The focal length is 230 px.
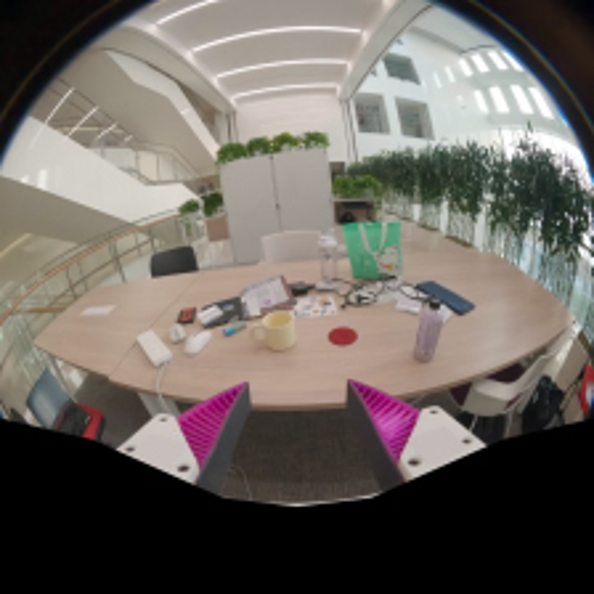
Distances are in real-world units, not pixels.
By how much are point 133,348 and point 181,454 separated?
90.1 cm

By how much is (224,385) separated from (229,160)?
3.27m

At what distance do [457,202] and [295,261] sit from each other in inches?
107.72

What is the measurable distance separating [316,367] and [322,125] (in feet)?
25.79

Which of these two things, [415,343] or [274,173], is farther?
[274,173]

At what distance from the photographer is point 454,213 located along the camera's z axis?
266.5cm

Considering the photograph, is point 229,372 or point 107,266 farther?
point 107,266

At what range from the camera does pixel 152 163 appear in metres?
3.80

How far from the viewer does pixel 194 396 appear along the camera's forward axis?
0.52 m

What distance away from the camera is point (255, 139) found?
275.5 cm

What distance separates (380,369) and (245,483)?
1.25m

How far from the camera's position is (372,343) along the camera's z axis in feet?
2.15

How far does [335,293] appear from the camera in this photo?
0.97m

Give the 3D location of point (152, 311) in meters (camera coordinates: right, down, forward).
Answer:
(-0.738, 0.080, 1.002)

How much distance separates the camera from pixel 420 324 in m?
0.54

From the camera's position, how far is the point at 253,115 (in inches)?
231.21

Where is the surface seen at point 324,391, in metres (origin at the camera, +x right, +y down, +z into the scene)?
(0.063, 0.227, 0.517)

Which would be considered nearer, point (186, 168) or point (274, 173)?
point (274, 173)

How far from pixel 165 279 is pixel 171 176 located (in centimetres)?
489.3

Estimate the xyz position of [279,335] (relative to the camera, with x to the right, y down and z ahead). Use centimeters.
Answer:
(-5.3, 11.3, 65.1)

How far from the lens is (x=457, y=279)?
0.96m

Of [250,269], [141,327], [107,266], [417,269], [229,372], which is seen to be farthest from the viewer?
[107,266]

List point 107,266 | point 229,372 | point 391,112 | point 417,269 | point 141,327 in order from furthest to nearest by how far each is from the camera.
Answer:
point 391,112
point 107,266
point 417,269
point 141,327
point 229,372
